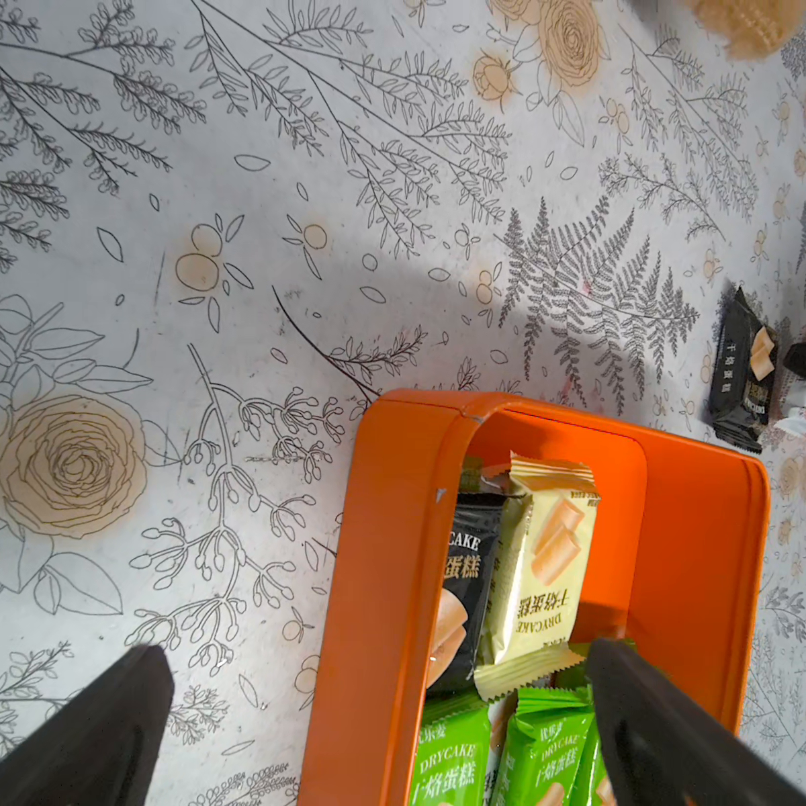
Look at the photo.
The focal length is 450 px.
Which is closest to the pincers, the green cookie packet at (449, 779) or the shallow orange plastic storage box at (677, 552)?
the green cookie packet

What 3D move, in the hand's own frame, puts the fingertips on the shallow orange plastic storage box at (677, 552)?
right 6.5 inches, then down 3.4 inches, then forward 4.7 inches

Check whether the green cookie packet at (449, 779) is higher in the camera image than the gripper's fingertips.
no

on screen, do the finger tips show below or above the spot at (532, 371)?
below

